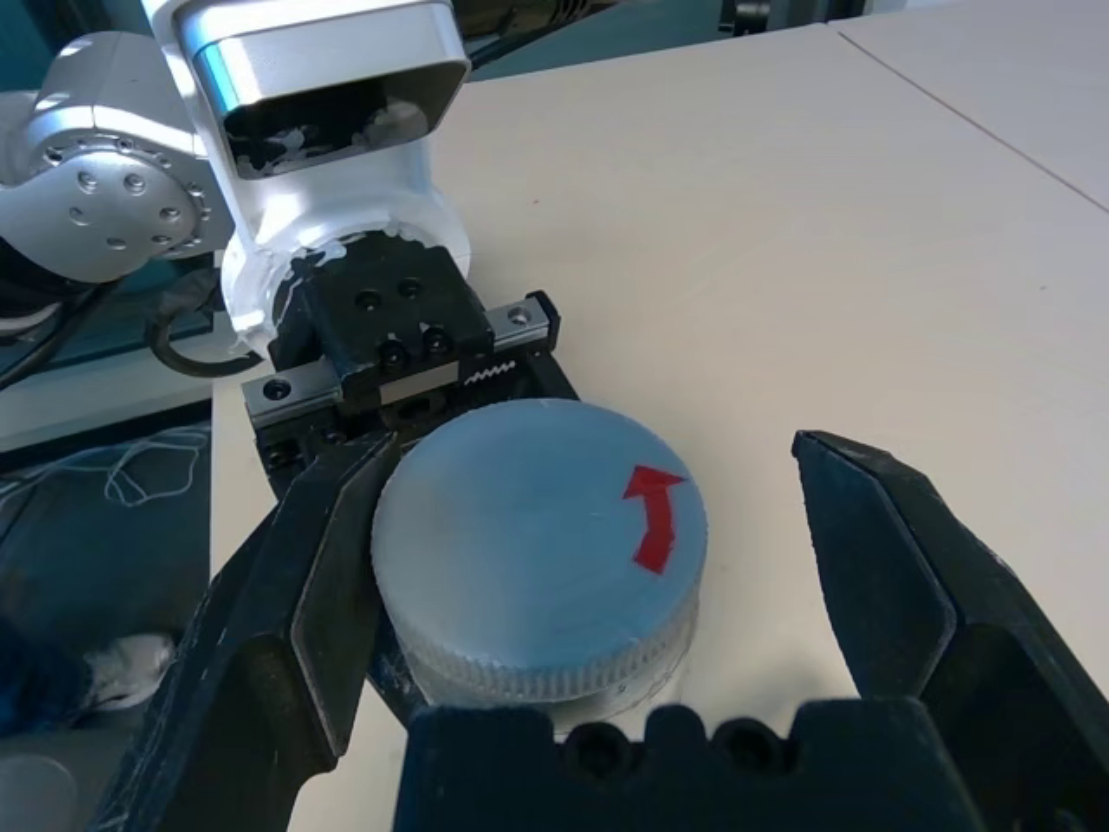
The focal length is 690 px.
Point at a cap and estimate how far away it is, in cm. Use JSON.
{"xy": [541, 539], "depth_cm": 9.7}
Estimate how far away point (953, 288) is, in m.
0.438
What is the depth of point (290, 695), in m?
0.078
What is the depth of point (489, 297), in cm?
45.7
